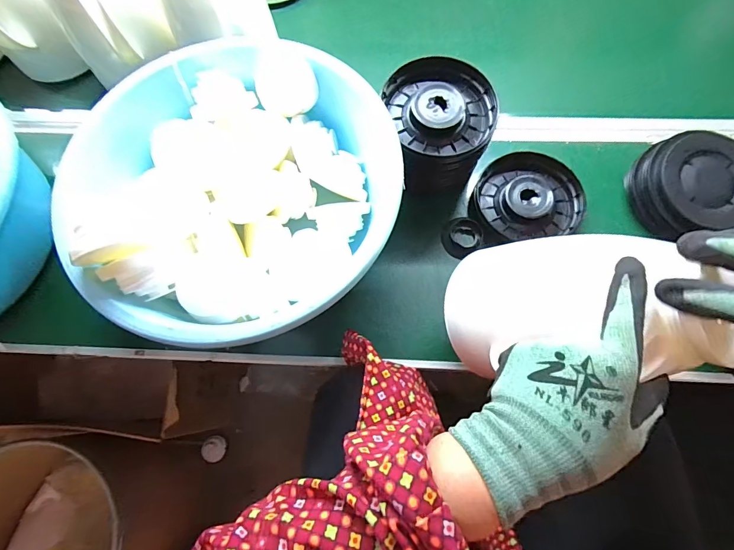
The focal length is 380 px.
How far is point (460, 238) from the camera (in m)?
0.523
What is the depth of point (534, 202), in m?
0.523
